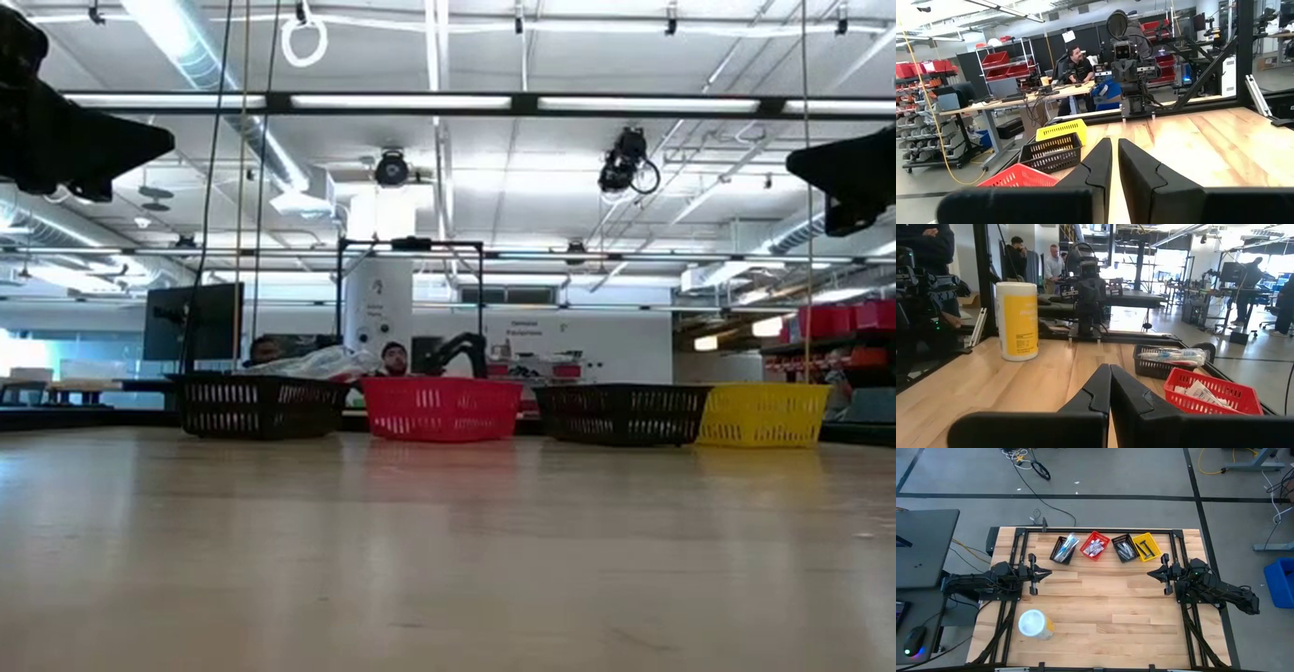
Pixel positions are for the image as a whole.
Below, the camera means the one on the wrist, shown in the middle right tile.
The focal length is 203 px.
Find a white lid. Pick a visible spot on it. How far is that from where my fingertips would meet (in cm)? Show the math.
Where the fingertips would meet: at (1112, 371), depth ≈ 10.9 cm
White lid: at (1016, 286), depth ≈ 50.6 cm
Forward = object depth - fingertip depth = 50.6 - 10.9 = 39.7 cm
Right of the fingertips ≈ -20.3 cm
Down from the fingertips ≈ -14.5 cm
Straight-line distance = √(forward² + right² + down²) = √(39.7² + (-20.3)² + (-14.5)²) = 46.9 cm
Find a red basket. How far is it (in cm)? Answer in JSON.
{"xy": [1204, 392], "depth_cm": 38.6}
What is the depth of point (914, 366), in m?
0.529
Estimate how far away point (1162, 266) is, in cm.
480.9
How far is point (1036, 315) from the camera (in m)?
0.569
